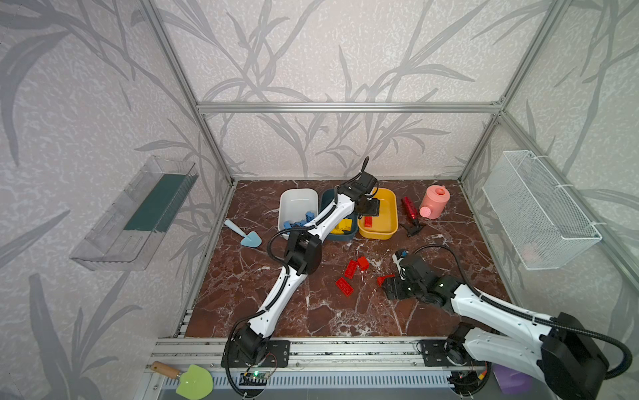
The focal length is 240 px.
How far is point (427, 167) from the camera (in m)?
1.241
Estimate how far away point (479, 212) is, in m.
1.155
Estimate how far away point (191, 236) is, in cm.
96.6
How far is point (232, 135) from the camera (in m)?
1.080
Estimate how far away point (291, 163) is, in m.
1.203
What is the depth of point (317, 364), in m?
0.740
